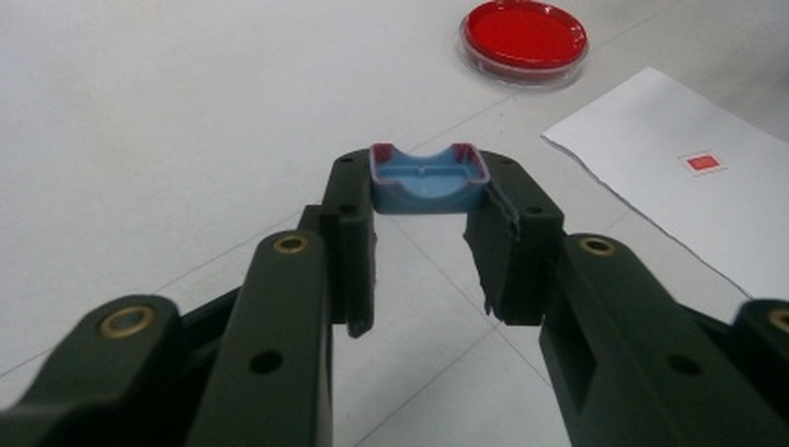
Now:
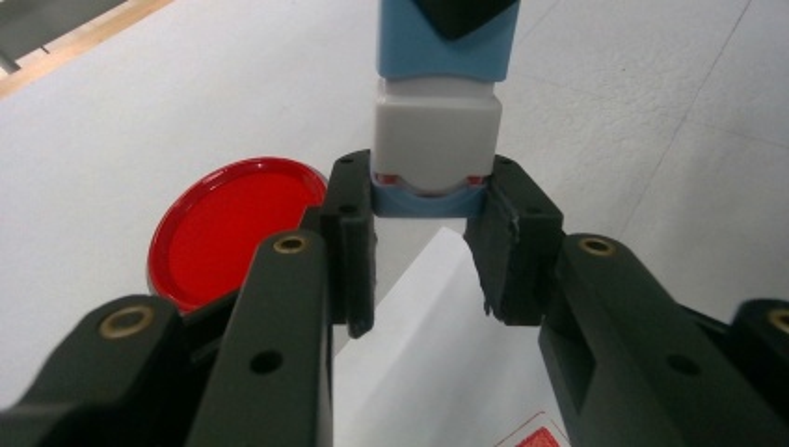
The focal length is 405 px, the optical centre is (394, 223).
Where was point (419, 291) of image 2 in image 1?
[632, 93]
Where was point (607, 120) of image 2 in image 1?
[758, 45]
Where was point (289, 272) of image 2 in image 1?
on the gripper
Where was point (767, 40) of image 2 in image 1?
out of view
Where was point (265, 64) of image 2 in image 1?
out of view
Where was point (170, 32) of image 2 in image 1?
out of view
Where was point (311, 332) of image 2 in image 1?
on the gripper
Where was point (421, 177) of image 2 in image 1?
moved
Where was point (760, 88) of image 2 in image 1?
out of view
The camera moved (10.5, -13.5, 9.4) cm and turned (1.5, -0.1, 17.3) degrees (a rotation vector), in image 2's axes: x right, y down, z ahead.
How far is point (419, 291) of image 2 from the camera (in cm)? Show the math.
Match in image 1: (632, 93)
Lens distortion: small
With the camera's turn undone = (632, 93) rotated by (-1.5, 0.1, -17.3) degrees = (583, 40)
Disparity in y = 40 - 291 = -251 px
Pixels from centre = 40 - 223 = -183 px
Depth = (focal length × move down - pixels from centre × move ahead) / disparity = (405 × (-13.5) - (-183) × 9.4) / (-251) = (-5467.5 - (-1720.2)) / (-251) = -3747.3 / (-251) = 14.9 cm
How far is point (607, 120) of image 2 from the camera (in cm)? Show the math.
Match in image 1: (758, 45)
Lens distortion: small
With the camera's turn undone = (758, 45) rotated by (-1.5, 0.1, -17.3) degrees = (687, -41)
Disparity in y = -41 - 120 = -161 px
Pixels from centre = -41 - 223 = -264 px
Depth = (focal length × move down - pixels from centre × move ahead) / disparity = (405 × (-13.5) - (-264) × 9.4) / (-161) = (-5467.5 - (-2481.6)) / (-161) = -2985.9 / (-161) = 18.5 cm
